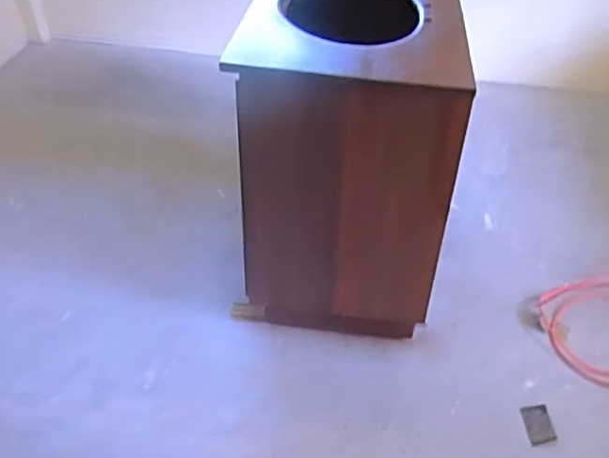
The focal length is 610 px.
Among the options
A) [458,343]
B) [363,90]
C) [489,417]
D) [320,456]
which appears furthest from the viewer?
[458,343]

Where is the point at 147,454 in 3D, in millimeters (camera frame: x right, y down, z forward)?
(-397, 571, 1620)

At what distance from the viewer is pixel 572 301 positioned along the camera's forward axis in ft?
6.775

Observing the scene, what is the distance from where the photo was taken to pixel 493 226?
2549 millimetres

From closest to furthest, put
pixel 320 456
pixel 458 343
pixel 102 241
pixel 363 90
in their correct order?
pixel 363 90 → pixel 320 456 → pixel 458 343 → pixel 102 241

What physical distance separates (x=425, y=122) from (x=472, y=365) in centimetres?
86.5

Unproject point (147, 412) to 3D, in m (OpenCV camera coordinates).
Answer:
(-0.459, 0.535, 1.864)

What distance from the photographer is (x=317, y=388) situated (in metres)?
1.789

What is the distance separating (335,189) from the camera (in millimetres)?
1609

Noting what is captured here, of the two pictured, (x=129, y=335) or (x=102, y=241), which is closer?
(x=129, y=335)

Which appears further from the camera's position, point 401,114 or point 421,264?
point 421,264

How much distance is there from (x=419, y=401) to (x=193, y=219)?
1212mm

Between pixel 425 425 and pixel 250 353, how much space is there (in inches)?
22.40

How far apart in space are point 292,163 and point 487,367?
0.914m

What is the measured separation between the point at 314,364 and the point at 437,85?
90.8 centimetres

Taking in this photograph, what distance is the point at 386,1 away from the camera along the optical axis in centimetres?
183.1

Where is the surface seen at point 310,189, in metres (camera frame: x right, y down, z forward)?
(0.016, -0.105, 1.627)

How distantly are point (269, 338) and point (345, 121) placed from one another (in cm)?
80.0

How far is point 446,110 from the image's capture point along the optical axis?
1410 mm

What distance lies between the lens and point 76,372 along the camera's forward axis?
203.0 centimetres

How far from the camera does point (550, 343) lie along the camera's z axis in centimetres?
202.3

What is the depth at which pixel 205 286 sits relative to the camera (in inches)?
86.35

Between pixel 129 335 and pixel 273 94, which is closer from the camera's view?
pixel 273 94
